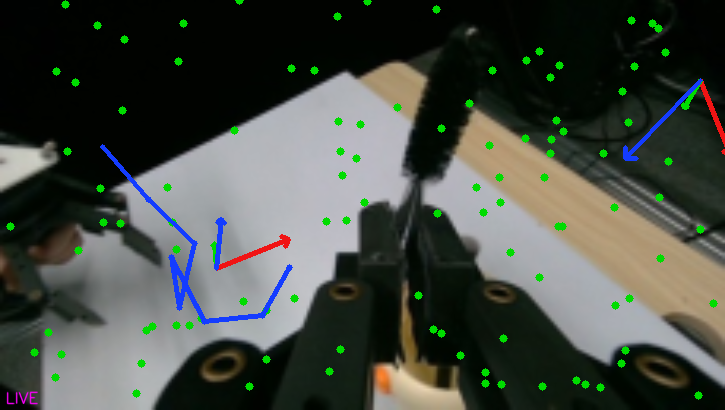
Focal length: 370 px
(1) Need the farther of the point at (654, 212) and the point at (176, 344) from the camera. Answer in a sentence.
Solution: It's the point at (654, 212).
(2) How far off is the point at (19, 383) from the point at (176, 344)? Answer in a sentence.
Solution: My estimate is 1.149 metres.
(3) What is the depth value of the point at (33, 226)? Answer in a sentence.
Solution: It's about 0.289 metres away.
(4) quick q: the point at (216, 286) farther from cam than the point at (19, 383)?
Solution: no
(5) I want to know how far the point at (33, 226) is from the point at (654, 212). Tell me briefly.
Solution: Somewhere around 1.467 metres.
